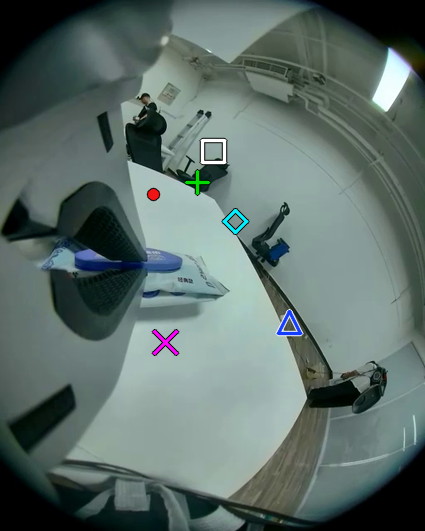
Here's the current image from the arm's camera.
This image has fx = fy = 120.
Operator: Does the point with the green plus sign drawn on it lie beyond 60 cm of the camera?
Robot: Yes.
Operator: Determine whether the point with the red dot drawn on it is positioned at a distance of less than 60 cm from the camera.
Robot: Yes.
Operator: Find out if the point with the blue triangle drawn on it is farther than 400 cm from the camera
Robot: No.
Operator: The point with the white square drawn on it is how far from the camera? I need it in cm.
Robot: 209
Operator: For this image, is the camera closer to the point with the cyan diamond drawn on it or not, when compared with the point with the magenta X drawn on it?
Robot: No.
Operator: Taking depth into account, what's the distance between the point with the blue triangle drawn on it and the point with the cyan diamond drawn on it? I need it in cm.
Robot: 213
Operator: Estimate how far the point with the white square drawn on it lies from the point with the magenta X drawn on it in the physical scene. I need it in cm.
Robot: 320
